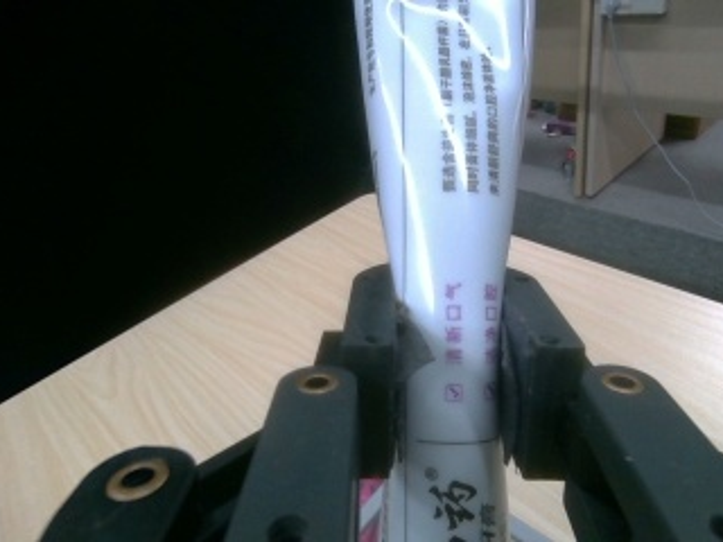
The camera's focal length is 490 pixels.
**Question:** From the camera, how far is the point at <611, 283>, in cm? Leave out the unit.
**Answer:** 38.9

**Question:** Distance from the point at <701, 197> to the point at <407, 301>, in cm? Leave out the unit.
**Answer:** 189.8

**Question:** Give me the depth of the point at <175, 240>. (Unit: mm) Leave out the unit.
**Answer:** 525

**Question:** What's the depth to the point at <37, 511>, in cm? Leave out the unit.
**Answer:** 33.4

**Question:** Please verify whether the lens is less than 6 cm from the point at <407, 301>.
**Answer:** No.

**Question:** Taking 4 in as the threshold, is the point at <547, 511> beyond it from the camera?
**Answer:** Yes.

